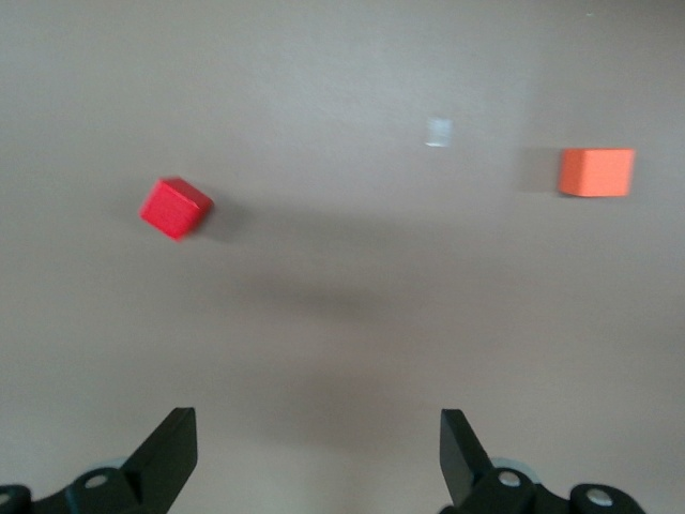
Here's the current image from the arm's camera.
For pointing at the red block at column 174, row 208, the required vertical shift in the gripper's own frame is up.
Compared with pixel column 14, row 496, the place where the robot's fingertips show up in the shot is higher.
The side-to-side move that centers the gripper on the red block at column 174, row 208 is 6.9 inches left.
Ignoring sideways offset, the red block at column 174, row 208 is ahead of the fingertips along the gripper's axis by 11.4 inches.
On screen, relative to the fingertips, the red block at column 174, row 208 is higher.
